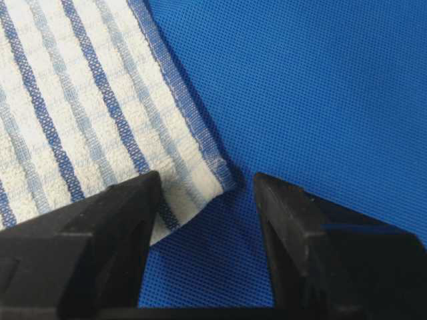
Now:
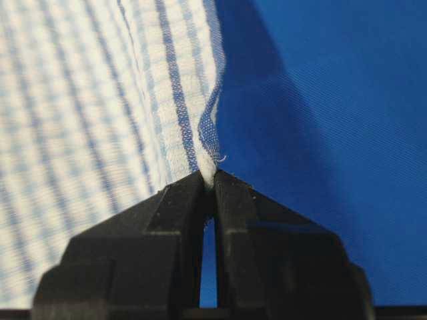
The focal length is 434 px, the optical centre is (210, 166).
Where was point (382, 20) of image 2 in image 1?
out of view
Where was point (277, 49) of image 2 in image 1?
out of view
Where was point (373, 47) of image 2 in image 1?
out of view
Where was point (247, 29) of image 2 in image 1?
out of view
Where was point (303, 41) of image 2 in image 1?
out of view
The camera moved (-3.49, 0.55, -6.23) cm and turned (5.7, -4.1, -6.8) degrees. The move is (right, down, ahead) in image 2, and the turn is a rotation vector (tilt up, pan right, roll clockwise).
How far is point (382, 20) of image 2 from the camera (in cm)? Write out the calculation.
In image 1: out of view, so can't triangulate
Depth by eye: about 27.7 cm
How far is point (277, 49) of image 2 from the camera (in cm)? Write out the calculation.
In image 1: out of view, so can't triangulate
Depth by eye: about 26.8 cm
